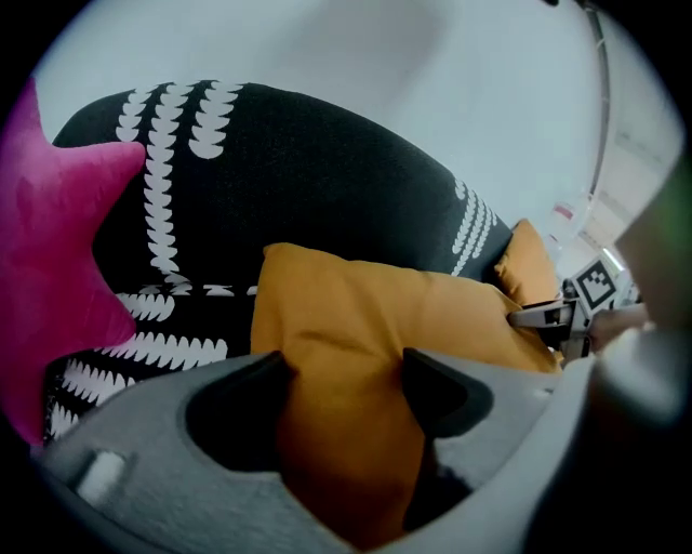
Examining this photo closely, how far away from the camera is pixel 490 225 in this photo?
16.18 inches

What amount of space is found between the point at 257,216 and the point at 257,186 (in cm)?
3.9

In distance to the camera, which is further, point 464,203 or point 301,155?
point 464,203

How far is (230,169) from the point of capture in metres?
0.152

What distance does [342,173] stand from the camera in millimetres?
208

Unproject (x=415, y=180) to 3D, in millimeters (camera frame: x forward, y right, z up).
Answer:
(254, 123, 169)

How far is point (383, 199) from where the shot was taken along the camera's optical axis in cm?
25.0

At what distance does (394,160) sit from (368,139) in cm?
5.5

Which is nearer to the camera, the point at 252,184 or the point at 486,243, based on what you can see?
the point at 252,184

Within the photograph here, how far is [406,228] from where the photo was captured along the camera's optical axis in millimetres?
294

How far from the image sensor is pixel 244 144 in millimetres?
145

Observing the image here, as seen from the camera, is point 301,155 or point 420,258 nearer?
point 301,155

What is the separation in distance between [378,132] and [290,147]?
0.456 ft

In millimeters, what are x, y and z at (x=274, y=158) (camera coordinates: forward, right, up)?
(168, -90, 145)

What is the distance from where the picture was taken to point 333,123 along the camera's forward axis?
0.567ft

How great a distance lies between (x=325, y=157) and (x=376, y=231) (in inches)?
5.54

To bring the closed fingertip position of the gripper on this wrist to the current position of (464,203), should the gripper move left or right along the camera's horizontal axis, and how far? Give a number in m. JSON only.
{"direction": "right", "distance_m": 0.275}

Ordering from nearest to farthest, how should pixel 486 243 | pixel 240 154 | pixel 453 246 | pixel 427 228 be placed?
pixel 240 154
pixel 427 228
pixel 453 246
pixel 486 243

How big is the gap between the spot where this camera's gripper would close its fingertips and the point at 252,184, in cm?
21.8

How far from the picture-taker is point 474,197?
13.38 inches

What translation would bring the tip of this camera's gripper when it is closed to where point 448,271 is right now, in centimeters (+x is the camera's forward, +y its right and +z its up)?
(31.2, 28.1, 6.5)

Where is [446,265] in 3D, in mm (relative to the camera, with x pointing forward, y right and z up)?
(403, 269, 26)

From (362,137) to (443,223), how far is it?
0.815 feet

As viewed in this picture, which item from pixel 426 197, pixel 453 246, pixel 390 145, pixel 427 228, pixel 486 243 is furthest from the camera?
pixel 486 243

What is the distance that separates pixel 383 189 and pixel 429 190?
10.9cm

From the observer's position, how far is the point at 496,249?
500mm
